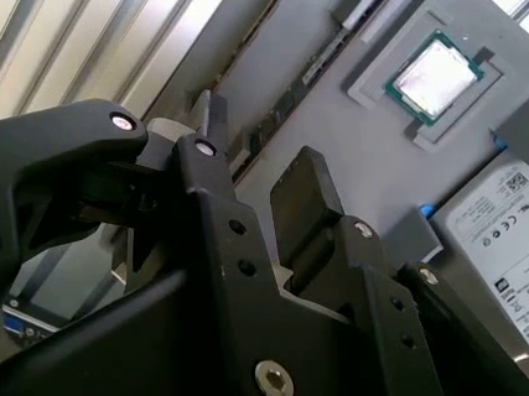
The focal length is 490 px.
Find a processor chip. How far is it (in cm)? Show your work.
Pixel: (440, 73)
Edge pixels: (407, 108), (461, 53)
Size in pixels = sqrt((461 - 407)^2 + (108 - 53)^2) = 77 px
Physical size ≈ 3.6 cm
Distance from the camera = focal length * physical size / size in pixels = 490 * 3.6 / 77 = 22.9 cm
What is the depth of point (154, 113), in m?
0.261
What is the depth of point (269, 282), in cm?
8.0
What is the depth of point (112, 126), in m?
0.103
